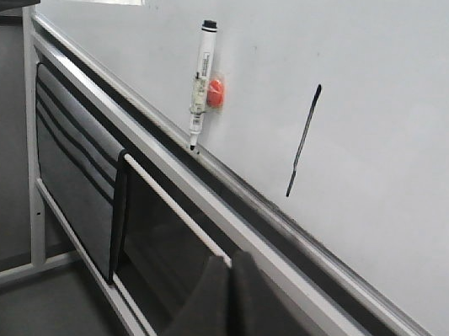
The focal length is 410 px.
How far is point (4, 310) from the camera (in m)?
1.212
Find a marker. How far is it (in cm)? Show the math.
Pixel: (206, 50)
Edge pixels: (191, 150), (210, 20)
Apparent size = sqrt((210 - 191)^2 + (150 - 20)^2) = 131 px
True size ≈ 13.6 cm
Distance from the camera = focal length * true size / apparent size = 410 * 13.6 / 131 = 42.6 cm
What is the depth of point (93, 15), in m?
0.638
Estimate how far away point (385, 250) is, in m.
0.309
